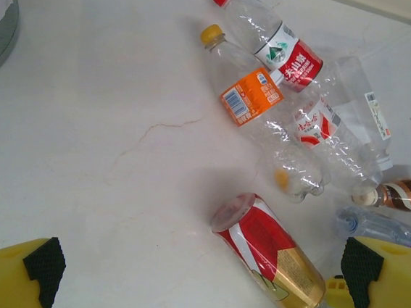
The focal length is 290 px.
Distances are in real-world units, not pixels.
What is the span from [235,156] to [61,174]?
0.711 feet

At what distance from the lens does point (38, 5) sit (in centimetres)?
32.5

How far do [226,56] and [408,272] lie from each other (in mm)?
339

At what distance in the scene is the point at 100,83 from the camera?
33.6 centimetres

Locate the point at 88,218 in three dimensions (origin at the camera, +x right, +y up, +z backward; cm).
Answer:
(-12.4, -6.8, -29.9)

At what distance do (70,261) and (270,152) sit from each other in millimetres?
268

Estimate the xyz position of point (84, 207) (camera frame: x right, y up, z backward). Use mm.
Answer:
(-129, -56, -299)

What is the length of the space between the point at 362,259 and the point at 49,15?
1.282 feet

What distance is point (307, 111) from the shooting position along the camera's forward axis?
39.0cm

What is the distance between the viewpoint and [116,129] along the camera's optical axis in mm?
332

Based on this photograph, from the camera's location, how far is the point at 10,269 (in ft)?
0.229

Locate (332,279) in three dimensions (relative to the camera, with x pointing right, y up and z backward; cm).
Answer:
(16.8, -16.5, -38.2)

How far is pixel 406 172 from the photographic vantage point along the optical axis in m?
0.545

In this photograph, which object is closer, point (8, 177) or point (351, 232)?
point (8, 177)

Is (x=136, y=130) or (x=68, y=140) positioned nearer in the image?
(x=68, y=140)

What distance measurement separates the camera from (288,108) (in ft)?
1.261

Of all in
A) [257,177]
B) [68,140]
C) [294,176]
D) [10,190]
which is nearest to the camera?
[10,190]

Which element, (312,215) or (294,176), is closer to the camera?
(294,176)

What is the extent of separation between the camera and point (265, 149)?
0.389m

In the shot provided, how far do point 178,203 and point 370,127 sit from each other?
33.9 cm

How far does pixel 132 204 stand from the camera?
32.1 centimetres

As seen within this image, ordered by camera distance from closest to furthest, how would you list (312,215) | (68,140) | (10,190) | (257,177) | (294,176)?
(10,190) → (68,140) → (294,176) → (257,177) → (312,215)

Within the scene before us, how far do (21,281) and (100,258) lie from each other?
24.1 cm
